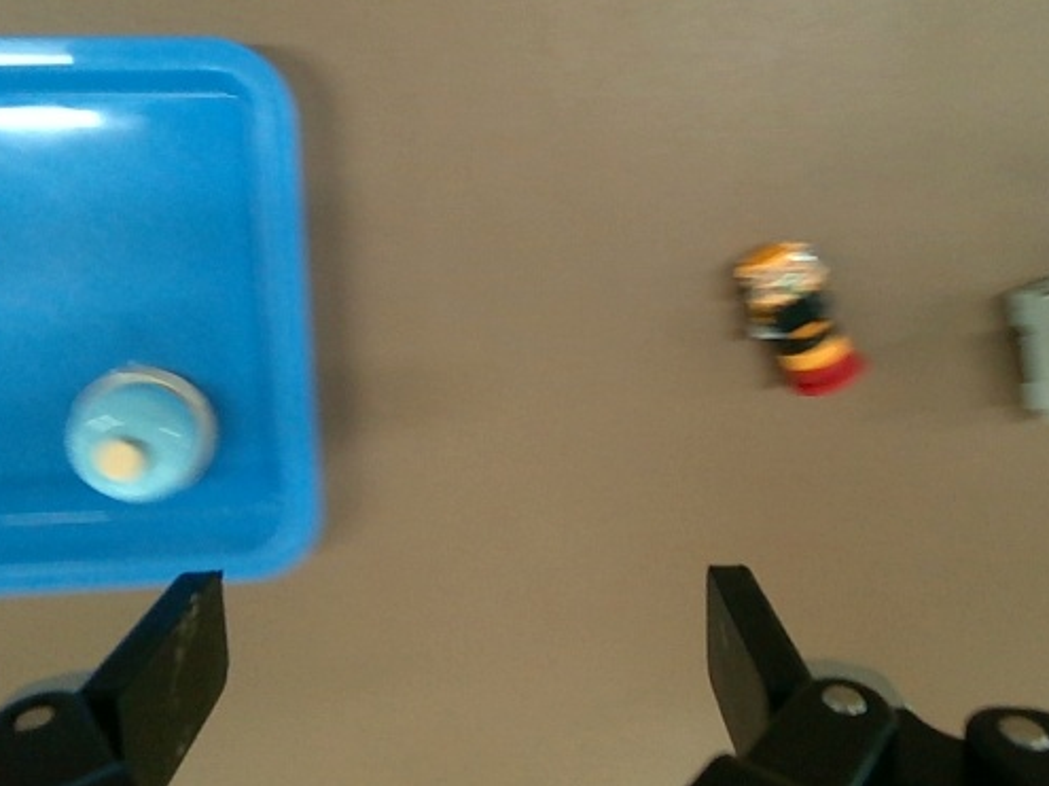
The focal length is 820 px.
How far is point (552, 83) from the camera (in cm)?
40.5
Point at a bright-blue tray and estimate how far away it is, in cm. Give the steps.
Pixel: (70, 208)
Opposite edges: (78, 39), (78, 587)
Apparent size = 587 - 39 = 548 px
Physical size ≈ 26.4 cm
Distance = focal length * physical size / apparent size = 820 * 26.4 / 548 = 39.5 cm
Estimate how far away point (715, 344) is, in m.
0.441
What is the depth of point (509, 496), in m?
0.448
